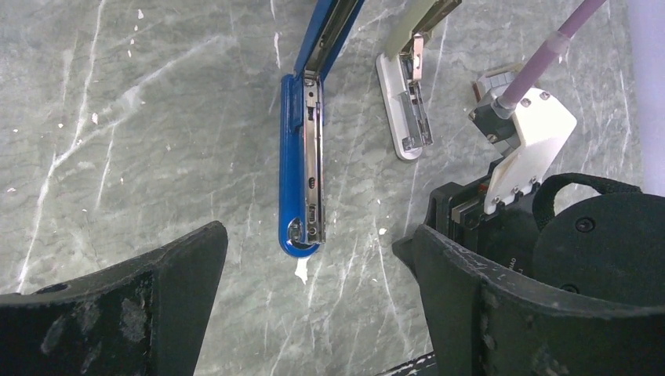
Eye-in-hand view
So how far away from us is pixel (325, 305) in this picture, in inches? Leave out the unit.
11.8
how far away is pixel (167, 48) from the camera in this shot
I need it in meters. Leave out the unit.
0.250
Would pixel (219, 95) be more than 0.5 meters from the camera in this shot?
No
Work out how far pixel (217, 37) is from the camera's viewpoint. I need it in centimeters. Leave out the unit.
26.6
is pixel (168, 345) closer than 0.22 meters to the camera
Yes
